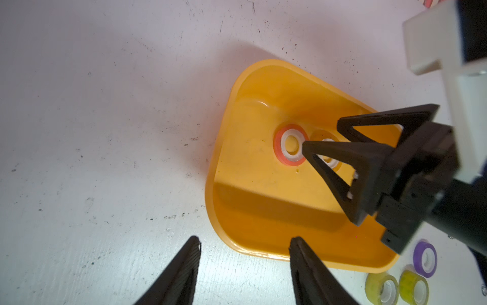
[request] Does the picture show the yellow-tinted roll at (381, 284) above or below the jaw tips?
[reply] below
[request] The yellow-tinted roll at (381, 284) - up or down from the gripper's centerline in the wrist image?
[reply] down
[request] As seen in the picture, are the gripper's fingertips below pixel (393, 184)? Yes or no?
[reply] yes
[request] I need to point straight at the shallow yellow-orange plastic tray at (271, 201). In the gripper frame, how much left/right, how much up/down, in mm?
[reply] right: 36 mm and down: 66 mm
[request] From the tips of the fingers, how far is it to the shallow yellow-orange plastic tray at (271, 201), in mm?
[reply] roughly 129 mm
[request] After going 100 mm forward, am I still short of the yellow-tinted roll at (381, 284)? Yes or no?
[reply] no
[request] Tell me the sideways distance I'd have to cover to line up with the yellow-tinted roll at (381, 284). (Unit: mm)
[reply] right: 204 mm
